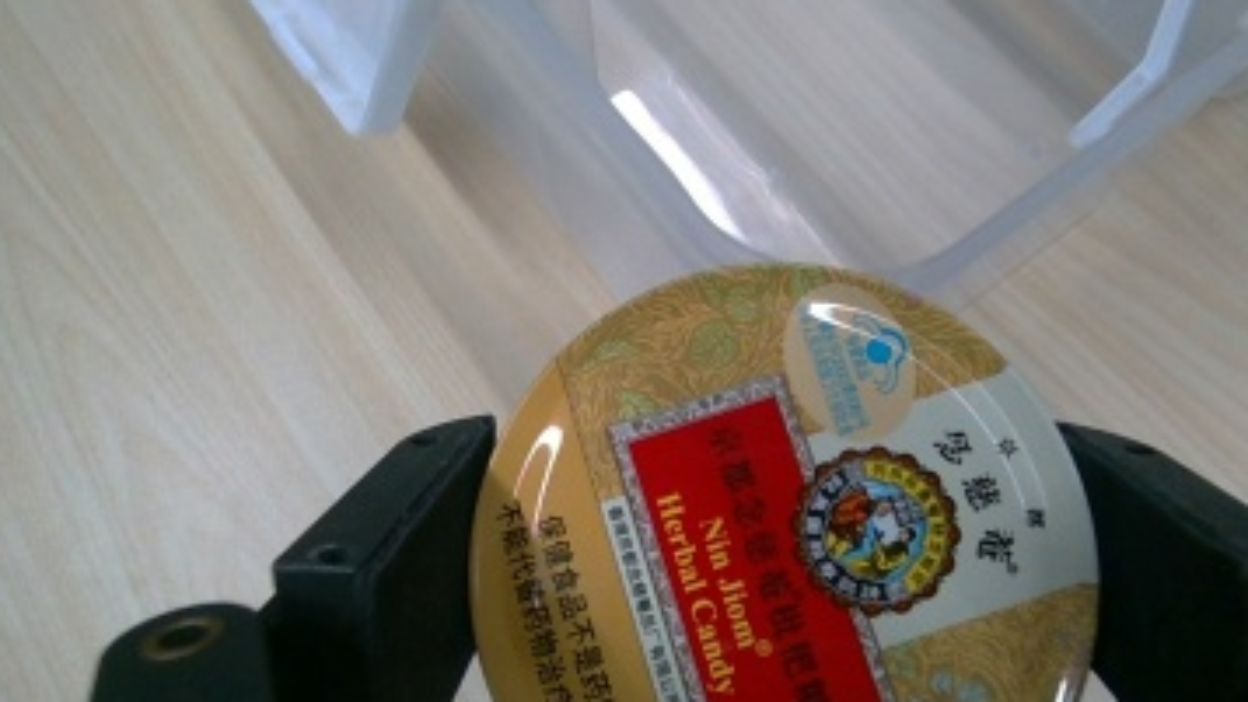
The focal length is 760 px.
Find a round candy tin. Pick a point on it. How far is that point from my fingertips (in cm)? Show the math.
Where the fingertips would meet: at (751, 448), depth ≈ 11.2 cm
Round candy tin: at (788, 571), depth ≈ 7.8 cm
Ahead = object depth - fingertip depth = 7.8 - 11.2 = -3.4 cm
Right of the fingertips ≈ 0.1 cm
Down from the fingertips ≈ 1.1 cm
Total distance = √(ahead² + right² + down²) = √((-3.4)² + 0.1² + 1.1²) = 3.6 cm
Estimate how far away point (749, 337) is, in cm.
8.3
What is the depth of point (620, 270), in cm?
24.4
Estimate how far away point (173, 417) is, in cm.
22.2
